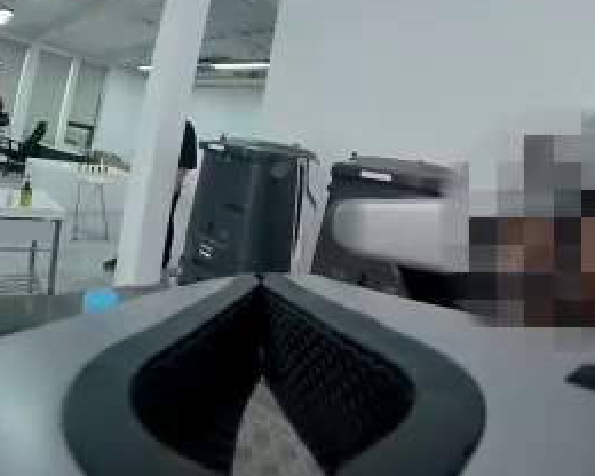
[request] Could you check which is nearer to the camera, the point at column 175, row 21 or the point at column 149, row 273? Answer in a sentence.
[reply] Of the point at column 175, row 21 and the point at column 149, row 273, nearest the camera position is the point at column 175, row 21.
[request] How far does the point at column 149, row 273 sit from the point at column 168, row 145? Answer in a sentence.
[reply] The distance separating the point at column 168, row 145 and the point at column 149, row 273 is roughly 2.6 feet.
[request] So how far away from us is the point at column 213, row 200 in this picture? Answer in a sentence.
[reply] The z-distance from the camera to the point at column 213, row 200 is 5.8 feet.
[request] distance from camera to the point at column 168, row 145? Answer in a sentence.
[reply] The camera depth at the point at column 168, row 145 is 6.3 feet.
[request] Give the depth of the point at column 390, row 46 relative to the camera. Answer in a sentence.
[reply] Seen from the camera, the point at column 390, row 46 lies at a depth of 6.4 feet.
